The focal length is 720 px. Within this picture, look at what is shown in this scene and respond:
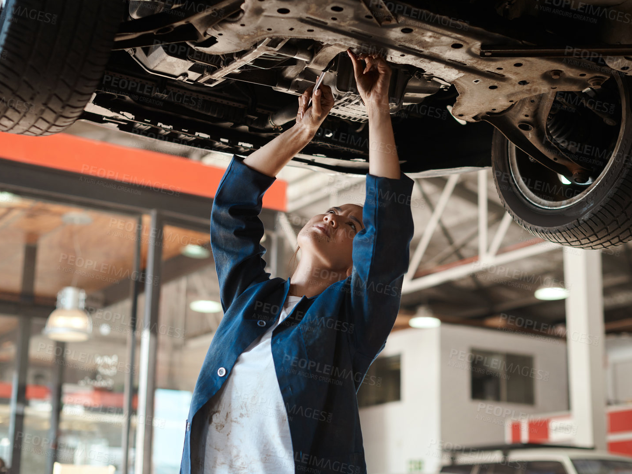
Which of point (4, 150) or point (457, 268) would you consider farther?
point (457, 268)

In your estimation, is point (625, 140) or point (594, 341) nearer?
point (625, 140)

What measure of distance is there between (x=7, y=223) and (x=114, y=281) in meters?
1.10

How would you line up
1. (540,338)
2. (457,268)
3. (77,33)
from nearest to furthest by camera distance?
1. (77,33)
2. (457,268)
3. (540,338)

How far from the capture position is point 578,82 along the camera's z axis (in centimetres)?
212

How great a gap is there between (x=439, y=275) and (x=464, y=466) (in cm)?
385

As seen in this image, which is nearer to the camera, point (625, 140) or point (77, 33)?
point (77, 33)

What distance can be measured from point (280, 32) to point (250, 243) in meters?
0.70

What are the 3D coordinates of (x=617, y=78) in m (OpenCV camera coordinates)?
(0.99, -0.52, 2.35)

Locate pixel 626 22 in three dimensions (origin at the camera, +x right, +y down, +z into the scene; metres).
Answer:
(0.90, -0.62, 2.06)

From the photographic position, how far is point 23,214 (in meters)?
6.20

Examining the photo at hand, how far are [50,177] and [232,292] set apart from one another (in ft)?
13.7

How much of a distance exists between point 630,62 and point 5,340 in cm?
643

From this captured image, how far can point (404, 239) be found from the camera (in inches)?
75.3

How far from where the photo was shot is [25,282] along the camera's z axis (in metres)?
6.97

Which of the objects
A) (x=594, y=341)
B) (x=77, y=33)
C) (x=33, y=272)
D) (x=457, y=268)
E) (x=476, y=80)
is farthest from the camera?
(x=457, y=268)

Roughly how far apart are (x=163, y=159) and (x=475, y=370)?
9.25 metres

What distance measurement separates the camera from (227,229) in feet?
7.40

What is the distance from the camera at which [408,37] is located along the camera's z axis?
190cm

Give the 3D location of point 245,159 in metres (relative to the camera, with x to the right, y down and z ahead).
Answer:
(-0.23, -0.25, 2.32)

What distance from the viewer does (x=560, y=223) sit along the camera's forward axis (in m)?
2.49

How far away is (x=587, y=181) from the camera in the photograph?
2557 mm

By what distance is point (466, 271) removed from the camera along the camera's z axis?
36.1 ft
